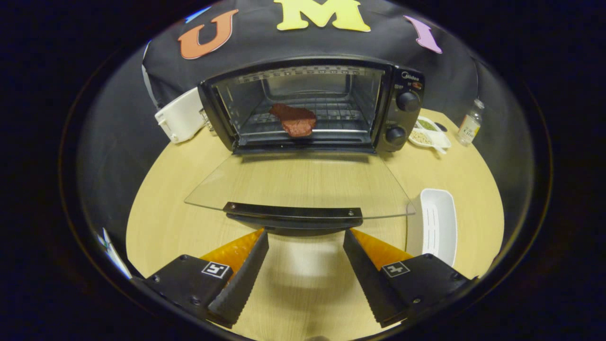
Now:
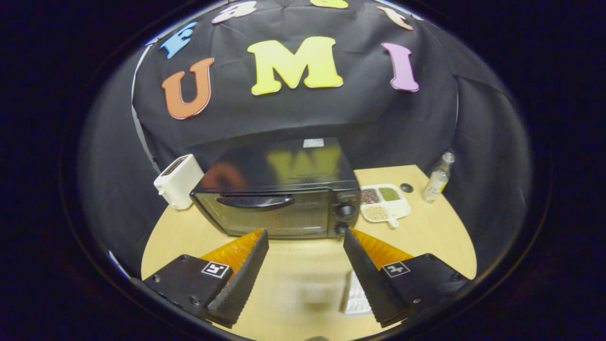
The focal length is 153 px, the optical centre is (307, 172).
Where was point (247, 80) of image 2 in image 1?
[273, 20]
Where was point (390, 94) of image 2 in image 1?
[416, 48]
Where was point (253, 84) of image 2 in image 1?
[279, 22]
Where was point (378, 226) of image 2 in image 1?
[423, 152]
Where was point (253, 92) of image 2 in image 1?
[279, 28]
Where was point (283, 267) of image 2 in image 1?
[316, 192]
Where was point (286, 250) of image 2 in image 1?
[319, 169]
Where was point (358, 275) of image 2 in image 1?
on the gripper
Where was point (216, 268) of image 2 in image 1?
on the gripper
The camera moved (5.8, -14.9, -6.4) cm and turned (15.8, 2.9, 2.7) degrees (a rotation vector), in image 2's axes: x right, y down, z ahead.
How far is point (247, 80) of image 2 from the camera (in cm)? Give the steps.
Match in image 1: (273, 20)
Lens distortion: too large to triangulate
Depth by eye ≈ 44.5 cm
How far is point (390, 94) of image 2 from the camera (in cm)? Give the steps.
Match in image 1: (416, 48)
Lens distortion: too large to triangulate
Depth by eye ≈ 48.3 cm
